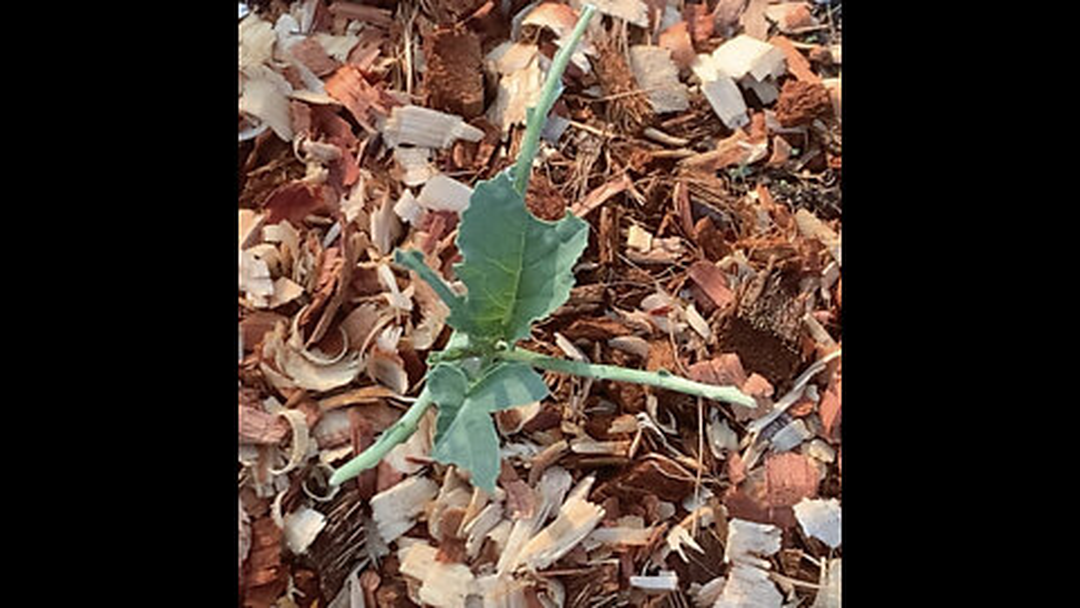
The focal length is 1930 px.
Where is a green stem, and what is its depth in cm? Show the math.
Location: (628, 377)
Endpoints: (496, 354), (757, 404)
Size in the image = sqrt((757 - 496)^2 + (404 - 354)^2) = 266 px
Actual size ≈ 8.6 cm
Distance = focal length * actual size / size in the image = 1930 * 8.6 / 266 = 62.4 cm
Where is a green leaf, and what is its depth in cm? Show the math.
Location: (511, 262)
Endpoints: (500, 338), (507, 172)
Size in the image = sqrt((507 - 500)^2 + (338 - 172)^2) = 166 px
Actual size ≈ 5.3 cm
Distance = focal length * actual size / size in the image = 1930 * 5.3 / 166 = 61.6 cm
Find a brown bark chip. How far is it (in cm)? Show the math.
Location: (455, 73)
Endpoints: (446, 30), (464, 118)
Size in the image = sqrt((464 - 446)^2 + (118 - 30)^2) = 90 px
Actual size ≈ 3.1 cm
Distance = focal length * actual size / size in the image = 1930 * 3.1 / 90 = 66.5 cm
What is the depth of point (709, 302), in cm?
67.6
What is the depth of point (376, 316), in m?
0.672
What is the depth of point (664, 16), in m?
0.689
